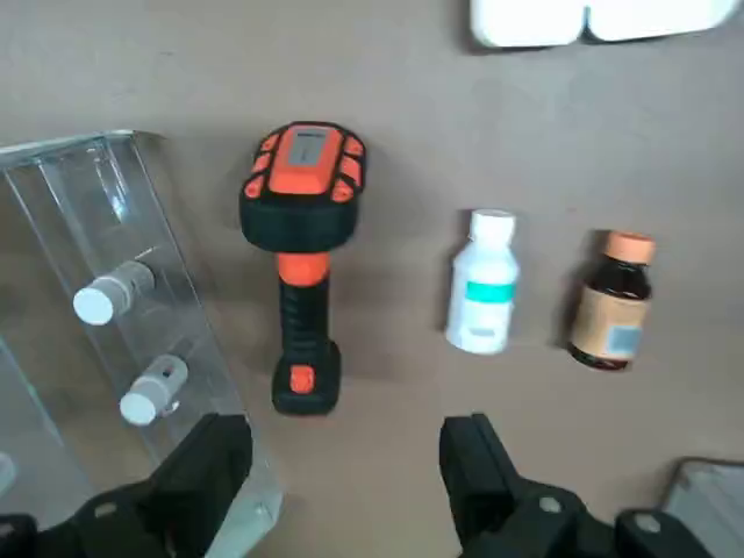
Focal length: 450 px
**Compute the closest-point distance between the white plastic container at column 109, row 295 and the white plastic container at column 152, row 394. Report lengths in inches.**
2.1

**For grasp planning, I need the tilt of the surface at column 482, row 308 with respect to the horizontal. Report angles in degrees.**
10

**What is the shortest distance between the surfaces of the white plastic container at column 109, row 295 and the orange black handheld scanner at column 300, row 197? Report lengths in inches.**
4.2

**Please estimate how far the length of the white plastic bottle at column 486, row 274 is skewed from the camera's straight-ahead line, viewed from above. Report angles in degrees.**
1

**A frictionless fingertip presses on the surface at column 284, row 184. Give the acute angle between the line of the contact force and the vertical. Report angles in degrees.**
47

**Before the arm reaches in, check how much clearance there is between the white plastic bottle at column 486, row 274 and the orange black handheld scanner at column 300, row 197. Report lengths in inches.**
3.0

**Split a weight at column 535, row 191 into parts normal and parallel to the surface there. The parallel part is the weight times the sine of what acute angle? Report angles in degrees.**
0

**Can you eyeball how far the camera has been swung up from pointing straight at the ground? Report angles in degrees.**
20

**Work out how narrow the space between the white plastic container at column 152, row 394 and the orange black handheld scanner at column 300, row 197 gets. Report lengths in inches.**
3.7

